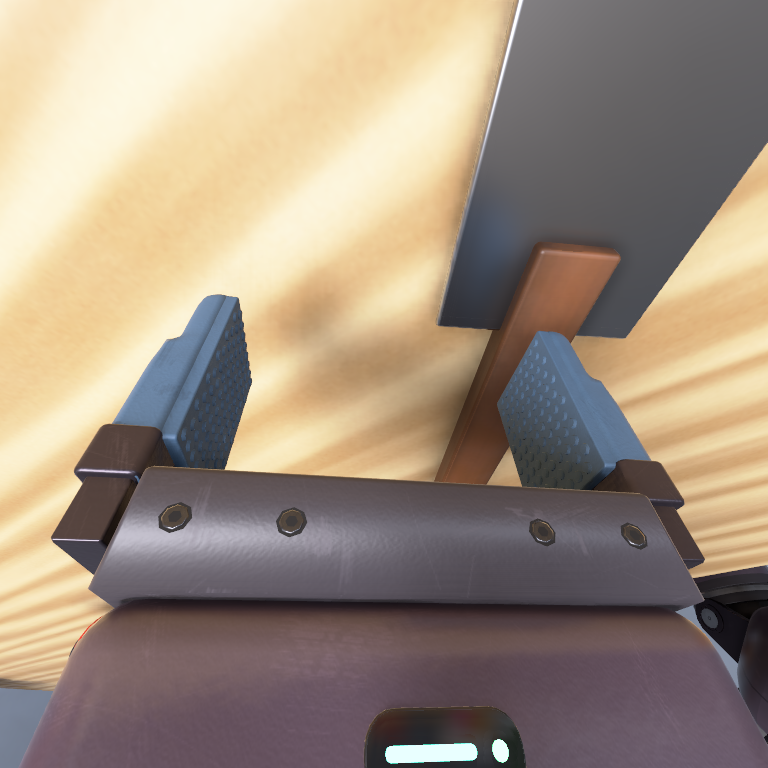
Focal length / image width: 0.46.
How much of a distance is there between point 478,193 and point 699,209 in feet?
0.243

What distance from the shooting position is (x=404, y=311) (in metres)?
0.158

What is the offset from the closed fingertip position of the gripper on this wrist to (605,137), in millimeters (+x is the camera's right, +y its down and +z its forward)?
(63, -61, -24)

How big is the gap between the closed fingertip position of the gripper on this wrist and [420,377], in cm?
5.9

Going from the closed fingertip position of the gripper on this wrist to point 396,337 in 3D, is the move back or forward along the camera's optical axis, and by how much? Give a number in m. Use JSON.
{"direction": "forward", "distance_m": 0.037}

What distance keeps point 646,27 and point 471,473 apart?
198 millimetres

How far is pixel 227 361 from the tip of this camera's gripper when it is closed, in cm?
5.2

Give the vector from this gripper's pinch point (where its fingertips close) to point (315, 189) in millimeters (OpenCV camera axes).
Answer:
(-23, -55, -8)

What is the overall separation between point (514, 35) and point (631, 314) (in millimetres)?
108

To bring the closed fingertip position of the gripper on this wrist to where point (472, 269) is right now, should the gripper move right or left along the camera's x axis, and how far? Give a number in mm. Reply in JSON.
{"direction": "right", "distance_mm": 31}

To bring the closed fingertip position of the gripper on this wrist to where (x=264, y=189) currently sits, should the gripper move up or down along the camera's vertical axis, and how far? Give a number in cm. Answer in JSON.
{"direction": "up", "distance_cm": 5.5}

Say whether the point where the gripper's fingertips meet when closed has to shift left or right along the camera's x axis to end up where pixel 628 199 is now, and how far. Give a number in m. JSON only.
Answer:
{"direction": "right", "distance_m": 0.077}

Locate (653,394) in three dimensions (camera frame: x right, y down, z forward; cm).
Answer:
(14.5, 0.6, 20.0)

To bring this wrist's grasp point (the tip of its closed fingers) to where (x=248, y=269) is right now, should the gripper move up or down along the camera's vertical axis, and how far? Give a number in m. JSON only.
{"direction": "up", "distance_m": 0.035}

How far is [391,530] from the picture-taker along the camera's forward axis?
0.202 feet

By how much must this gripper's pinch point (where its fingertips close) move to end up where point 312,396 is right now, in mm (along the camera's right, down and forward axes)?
(-38, 16, 65)

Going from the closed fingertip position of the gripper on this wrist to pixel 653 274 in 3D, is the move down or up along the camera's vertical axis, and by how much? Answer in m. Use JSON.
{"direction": "up", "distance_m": 0.032}

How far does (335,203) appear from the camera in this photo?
0.414ft

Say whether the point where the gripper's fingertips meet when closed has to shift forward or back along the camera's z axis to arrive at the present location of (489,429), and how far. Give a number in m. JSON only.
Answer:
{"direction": "forward", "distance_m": 0.066}

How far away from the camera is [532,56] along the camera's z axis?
9.4cm
